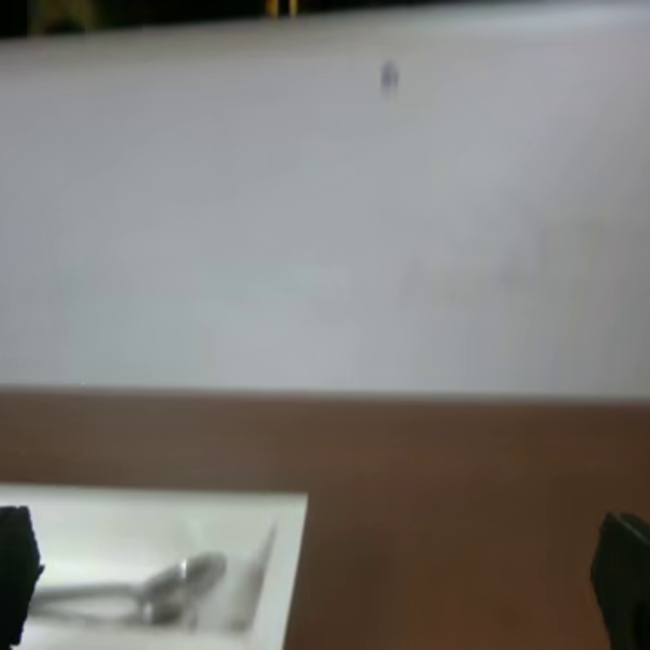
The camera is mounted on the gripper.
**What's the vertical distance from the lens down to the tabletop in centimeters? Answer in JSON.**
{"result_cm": 31.1}

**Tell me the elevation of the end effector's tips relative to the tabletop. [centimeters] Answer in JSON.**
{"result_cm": 24.5}

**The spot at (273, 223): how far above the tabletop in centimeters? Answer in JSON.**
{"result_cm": 19.5}

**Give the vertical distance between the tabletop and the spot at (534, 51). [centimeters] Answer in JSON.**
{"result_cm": 34.9}

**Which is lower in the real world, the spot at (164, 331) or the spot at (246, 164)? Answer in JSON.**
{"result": "spot at (164, 331)"}

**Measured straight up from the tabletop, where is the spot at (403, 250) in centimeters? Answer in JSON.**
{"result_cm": 16.4}

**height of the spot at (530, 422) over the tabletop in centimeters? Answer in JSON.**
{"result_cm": 0.0}

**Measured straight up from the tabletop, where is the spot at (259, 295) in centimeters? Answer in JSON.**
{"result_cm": 11.6}

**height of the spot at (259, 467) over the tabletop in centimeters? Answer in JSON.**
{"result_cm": 0.0}

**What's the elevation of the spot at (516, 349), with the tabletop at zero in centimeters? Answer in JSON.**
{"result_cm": 5.5}

